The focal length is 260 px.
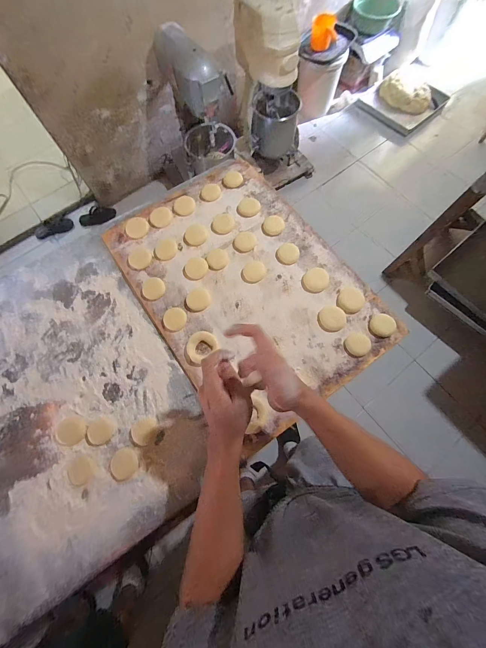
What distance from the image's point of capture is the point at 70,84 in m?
1.241

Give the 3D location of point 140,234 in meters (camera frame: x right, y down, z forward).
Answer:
(-0.247, -0.216, 0.634)

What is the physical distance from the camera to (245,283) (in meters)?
0.588

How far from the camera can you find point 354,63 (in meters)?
1.832

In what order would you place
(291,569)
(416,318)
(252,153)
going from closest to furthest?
1. (291,569)
2. (416,318)
3. (252,153)

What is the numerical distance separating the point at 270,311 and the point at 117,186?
5.409 ft

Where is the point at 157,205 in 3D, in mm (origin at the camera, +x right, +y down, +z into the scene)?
(-215, -298, 662)

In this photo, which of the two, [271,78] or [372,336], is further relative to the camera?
[271,78]

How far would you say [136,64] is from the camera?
1308 millimetres

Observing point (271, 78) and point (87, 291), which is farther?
point (271, 78)

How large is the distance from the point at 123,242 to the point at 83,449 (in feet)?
1.497

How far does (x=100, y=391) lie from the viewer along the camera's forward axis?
0.532 metres

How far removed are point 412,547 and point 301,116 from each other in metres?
2.331

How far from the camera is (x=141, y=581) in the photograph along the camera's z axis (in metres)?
1.093

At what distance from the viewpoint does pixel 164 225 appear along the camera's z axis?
0.639m

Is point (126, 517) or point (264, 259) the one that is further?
point (264, 259)

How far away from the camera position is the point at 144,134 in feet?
5.167

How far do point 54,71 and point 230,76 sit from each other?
0.967m

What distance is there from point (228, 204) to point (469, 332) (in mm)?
1471

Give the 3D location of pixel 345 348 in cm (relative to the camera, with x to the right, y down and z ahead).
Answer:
(21.0, 5.0, 53.7)

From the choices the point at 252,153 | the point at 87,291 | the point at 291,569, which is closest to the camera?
the point at 291,569

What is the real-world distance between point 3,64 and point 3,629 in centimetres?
180.1

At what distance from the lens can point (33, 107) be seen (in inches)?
48.89
